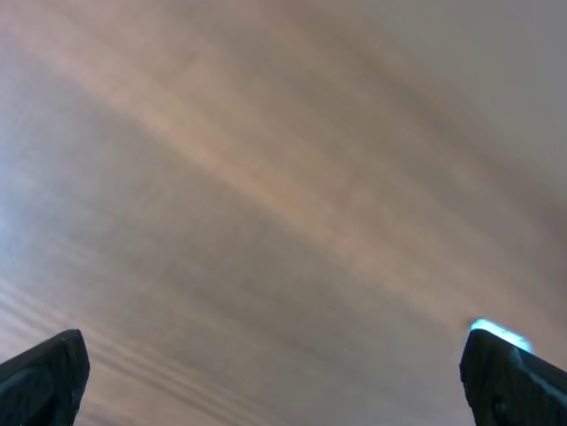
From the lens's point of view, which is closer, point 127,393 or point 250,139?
point 127,393

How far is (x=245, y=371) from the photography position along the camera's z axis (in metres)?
0.203

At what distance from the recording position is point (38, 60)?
0.223 meters

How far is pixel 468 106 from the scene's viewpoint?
0.578 m

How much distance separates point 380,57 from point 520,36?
7.16 inches

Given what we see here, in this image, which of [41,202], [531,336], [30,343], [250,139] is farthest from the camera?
[531,336]

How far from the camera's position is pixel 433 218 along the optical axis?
37.9cm

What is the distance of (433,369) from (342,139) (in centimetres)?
20.4

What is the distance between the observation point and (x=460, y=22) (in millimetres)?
502

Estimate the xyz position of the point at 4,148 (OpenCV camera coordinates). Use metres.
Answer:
(-0.140, -0.032, 0.189)

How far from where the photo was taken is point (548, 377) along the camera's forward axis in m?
0.069

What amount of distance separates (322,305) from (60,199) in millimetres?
166

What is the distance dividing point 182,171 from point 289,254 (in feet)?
0.286

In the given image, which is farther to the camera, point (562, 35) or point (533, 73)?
point (533, 73)

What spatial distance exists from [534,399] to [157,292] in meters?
0.169

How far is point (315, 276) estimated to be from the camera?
0.856 feet

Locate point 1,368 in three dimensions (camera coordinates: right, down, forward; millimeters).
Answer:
(-53, 29, 70)

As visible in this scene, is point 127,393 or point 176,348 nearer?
point 127,393

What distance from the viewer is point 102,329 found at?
17.6cm

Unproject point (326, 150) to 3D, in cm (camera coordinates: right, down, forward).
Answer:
(3.7, -5.4, 33.5)

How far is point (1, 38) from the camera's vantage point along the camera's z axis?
21.6 centimetres

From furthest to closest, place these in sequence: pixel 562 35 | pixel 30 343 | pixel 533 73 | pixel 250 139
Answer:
pixel 533 73
pixel 562 35
pixel 250 139
pixel 30 343

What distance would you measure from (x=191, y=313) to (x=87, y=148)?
10.9 cm
